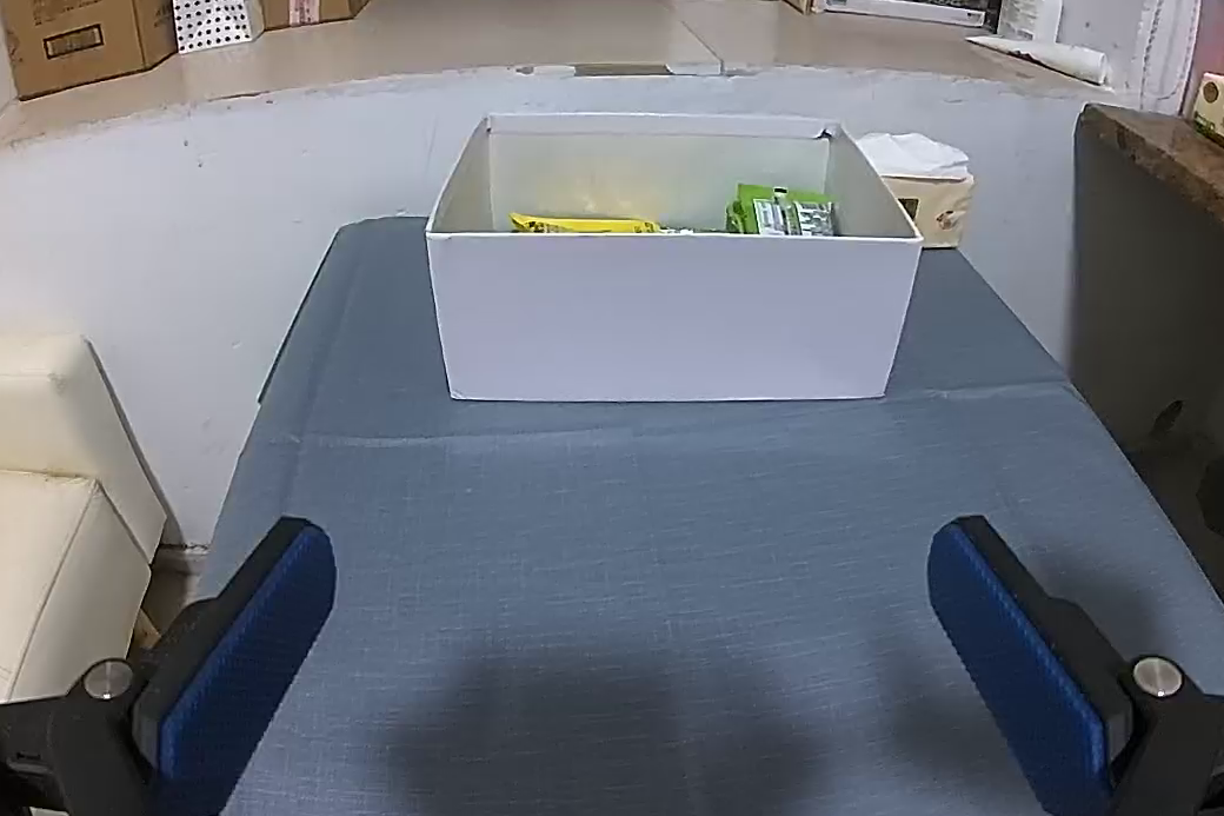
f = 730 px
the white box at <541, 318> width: 0.280 meters
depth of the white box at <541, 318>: 0.416 meters
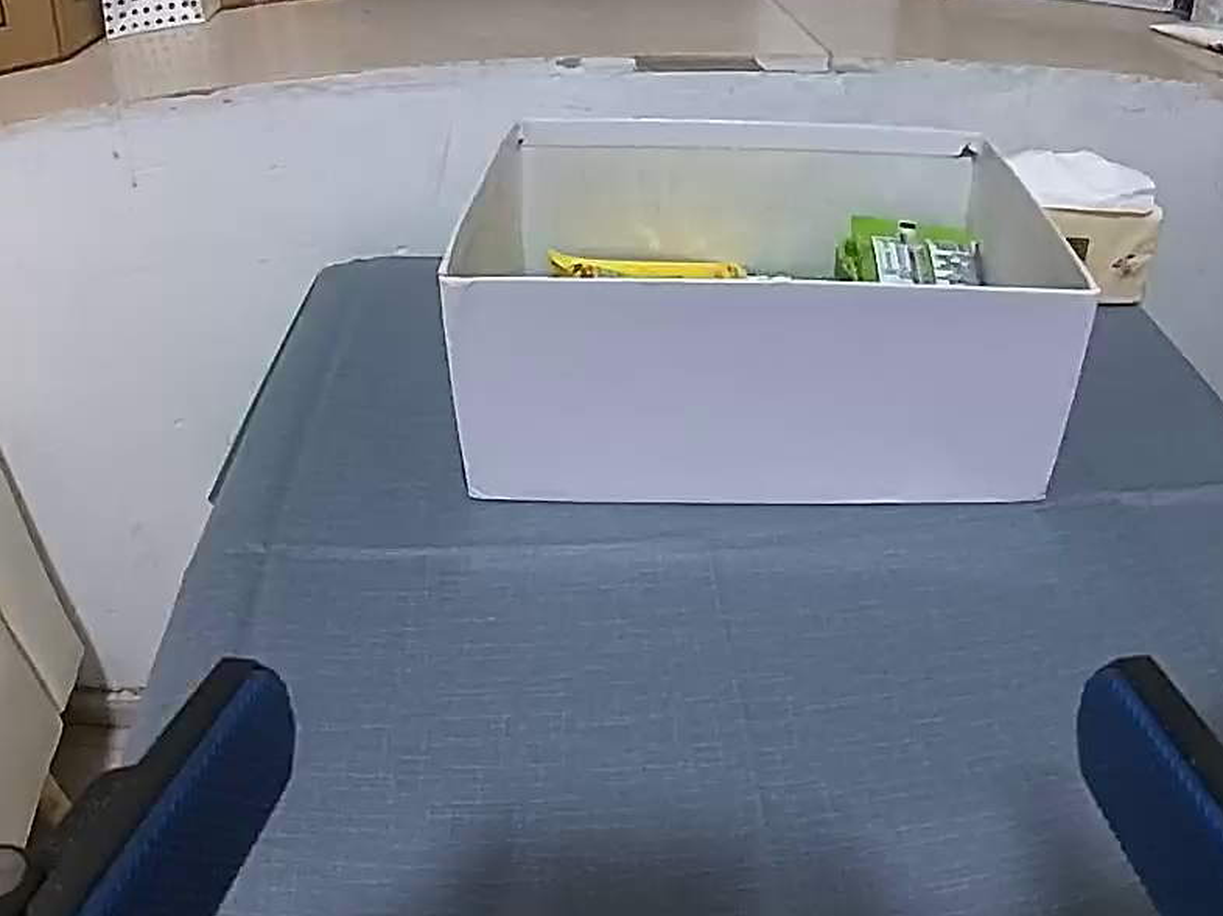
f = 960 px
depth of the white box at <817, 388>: 0.413 meters
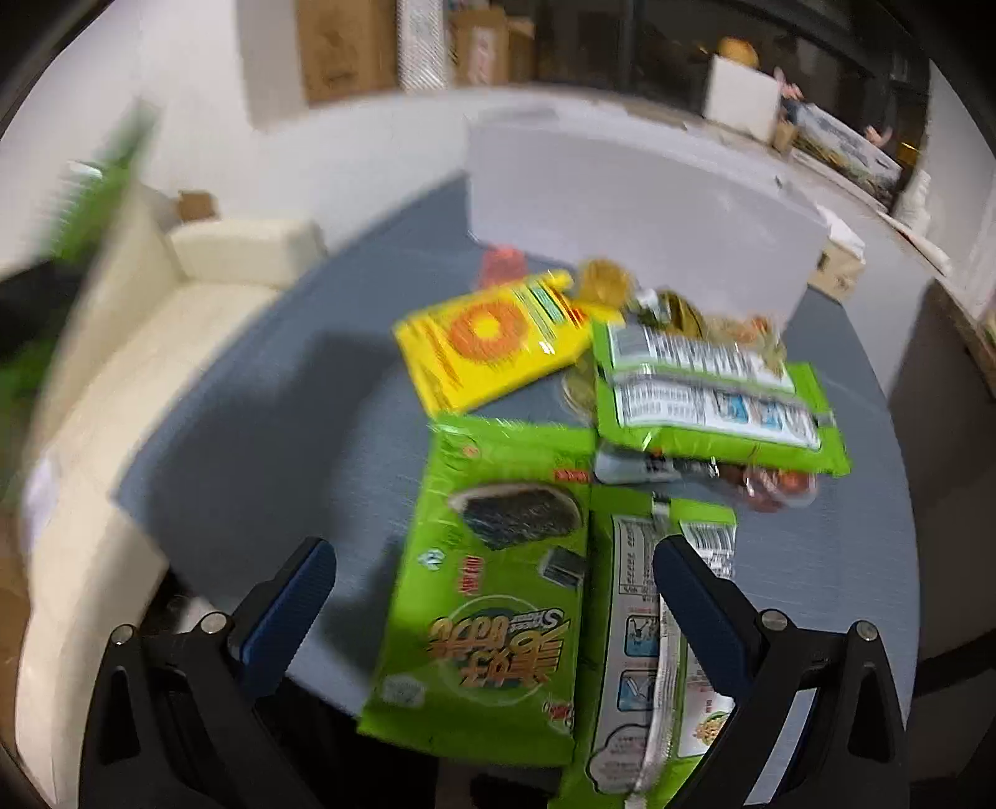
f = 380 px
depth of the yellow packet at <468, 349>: 0.217 meters
